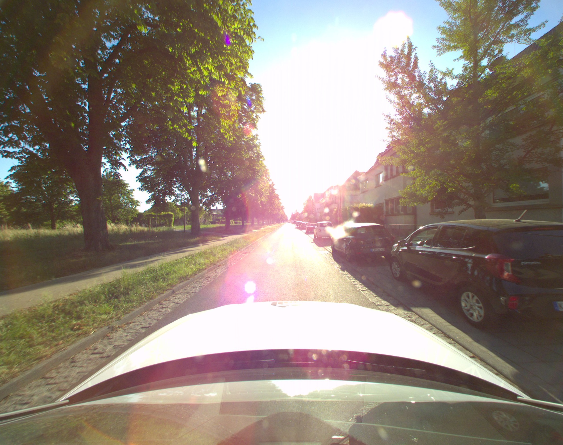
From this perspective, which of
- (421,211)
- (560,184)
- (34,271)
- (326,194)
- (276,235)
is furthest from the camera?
(326,194)

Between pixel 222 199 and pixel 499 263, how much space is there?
28.0 m

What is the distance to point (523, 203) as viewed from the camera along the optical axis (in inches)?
343

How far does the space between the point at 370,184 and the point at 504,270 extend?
76.0 feet

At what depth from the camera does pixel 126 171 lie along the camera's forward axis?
10.3m

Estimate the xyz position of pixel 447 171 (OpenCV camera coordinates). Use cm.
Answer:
(598, -182, 777)

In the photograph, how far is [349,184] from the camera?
4150cm

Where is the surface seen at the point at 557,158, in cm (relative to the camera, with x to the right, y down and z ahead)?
(826, -188, 640)

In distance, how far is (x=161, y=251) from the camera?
426 inches

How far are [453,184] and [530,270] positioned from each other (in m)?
7.45

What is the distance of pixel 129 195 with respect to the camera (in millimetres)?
41975

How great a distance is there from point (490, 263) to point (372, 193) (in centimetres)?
2252

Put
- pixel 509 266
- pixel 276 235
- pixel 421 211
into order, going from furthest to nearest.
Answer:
pixel 276 235 > pixel 421 211 > pixel 509 266

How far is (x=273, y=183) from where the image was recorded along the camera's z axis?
163 ft

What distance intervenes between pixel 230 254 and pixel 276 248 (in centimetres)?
334

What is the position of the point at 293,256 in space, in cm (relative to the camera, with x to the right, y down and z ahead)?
(34, 156, 951)

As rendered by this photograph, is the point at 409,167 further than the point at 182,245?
No

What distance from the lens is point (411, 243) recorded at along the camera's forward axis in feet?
16.0

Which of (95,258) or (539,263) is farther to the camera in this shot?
(95,258)

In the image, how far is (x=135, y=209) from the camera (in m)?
41.0

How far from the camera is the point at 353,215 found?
22297 mm

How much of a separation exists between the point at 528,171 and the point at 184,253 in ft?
45.3

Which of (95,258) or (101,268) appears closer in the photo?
(101,268)
